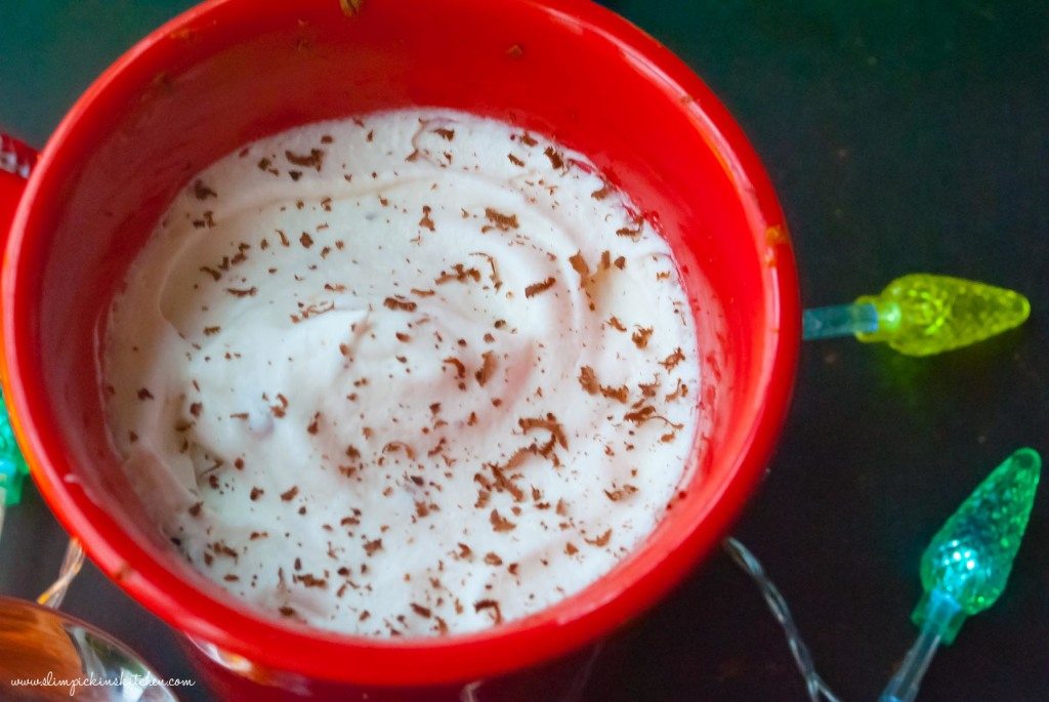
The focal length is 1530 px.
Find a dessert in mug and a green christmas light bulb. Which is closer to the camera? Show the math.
Dessert in mug: pixel (404, 375), depth: about 20.2 cm
Green christmas light bulb: pixel (922, 315), depth: about 23.4 cm
Compare the depths: 20.2 < 23.4
Closer: dessert in mug
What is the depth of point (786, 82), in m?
0.258
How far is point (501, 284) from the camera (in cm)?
21.3
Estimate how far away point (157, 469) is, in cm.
19.6
